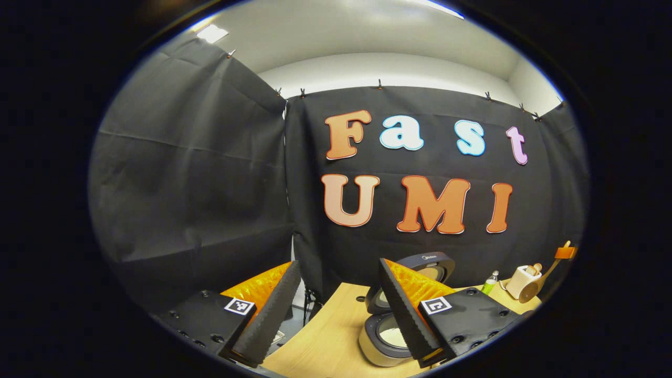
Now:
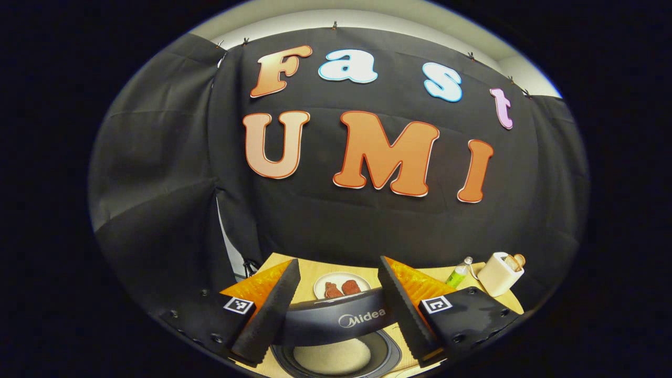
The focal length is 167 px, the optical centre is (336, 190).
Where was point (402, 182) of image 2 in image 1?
[445, 224]
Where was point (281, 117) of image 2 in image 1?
[356, 180]
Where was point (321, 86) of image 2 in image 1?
[383, 153]
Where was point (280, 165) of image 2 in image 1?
[355, 217]
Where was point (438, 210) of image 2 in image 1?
[472, 242]
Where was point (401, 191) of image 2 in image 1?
[445, 231]
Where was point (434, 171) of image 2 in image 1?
[468, 213]
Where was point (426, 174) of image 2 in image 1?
[462, 217]
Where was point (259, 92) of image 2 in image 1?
[334, 155]
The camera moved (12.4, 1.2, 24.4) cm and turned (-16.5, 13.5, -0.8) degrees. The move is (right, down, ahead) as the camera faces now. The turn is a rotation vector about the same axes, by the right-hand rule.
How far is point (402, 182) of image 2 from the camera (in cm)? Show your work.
In image 1: (445, 224)
Lens distortion: too large to triangulate
Estimated depth: about 57.5 cm
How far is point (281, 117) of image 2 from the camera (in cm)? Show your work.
In image 1: (356, 180)
Lens distortion: too large to triangulate
Estimated depth: about 60.0 cm
